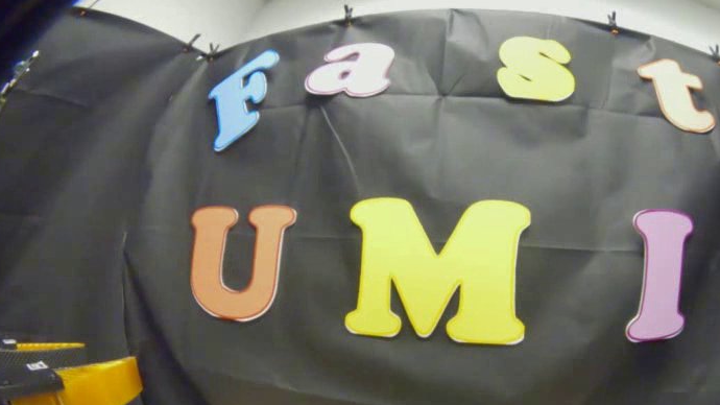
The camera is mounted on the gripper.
camera-to-spot at column 571, row 225 distance:
0.527 m
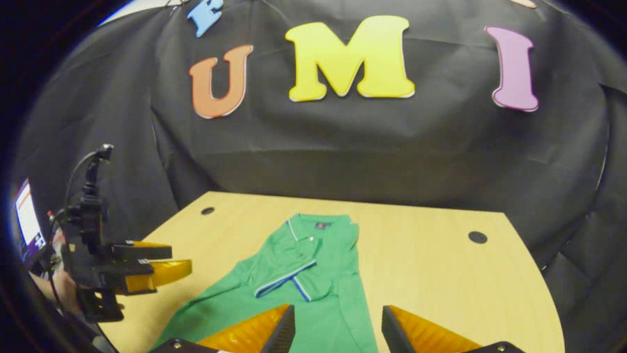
camera-to-spot at column 360, row 163 distance:
0.606 m
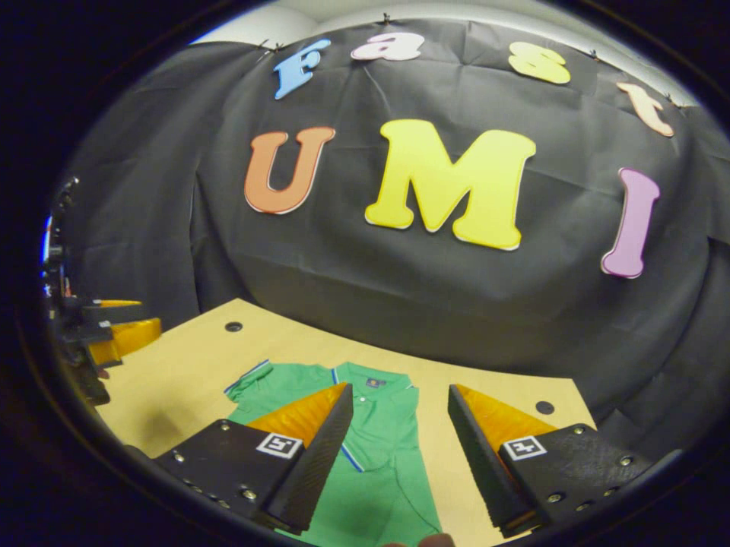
camera-to-spot at column 427, row 258 distance:
0.507 m
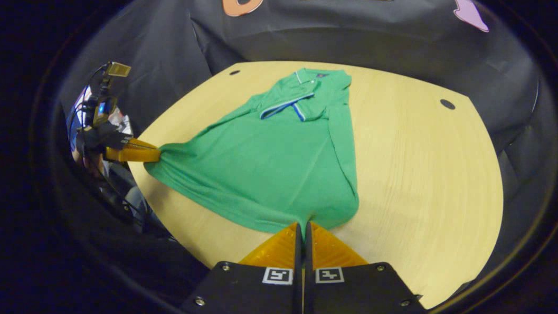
camera-to-spot at column 286, row 69 distance:
0.532 m
